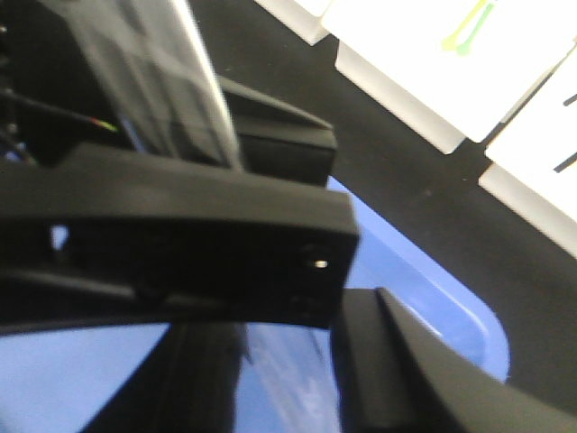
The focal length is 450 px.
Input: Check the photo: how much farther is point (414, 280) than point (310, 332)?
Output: approx. 7.6 inches
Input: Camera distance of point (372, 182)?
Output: approx. 14.8 inches
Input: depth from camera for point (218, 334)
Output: approx. 3.5 inches
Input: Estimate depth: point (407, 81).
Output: approx. 13.9 inches
